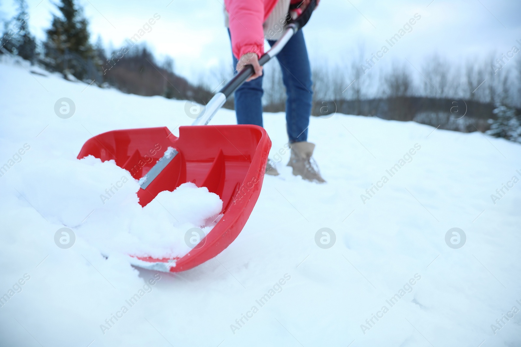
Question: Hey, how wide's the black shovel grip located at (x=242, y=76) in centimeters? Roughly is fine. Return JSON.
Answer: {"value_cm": 3}

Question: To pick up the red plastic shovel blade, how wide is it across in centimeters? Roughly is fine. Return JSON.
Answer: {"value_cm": 45}

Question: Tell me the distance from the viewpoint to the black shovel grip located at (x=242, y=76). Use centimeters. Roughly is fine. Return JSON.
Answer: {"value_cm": 107}

